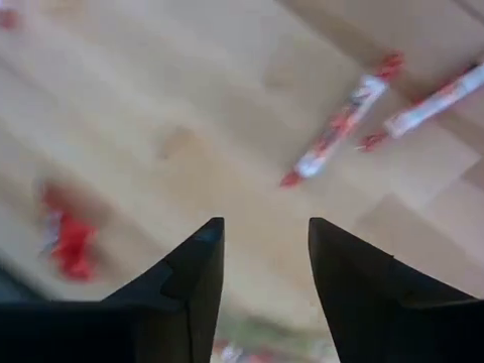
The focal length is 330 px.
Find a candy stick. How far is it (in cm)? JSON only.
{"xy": [344, 121], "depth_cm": 17.8}
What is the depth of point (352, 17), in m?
0.16
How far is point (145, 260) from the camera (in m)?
0.26
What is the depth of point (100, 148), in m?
0.23
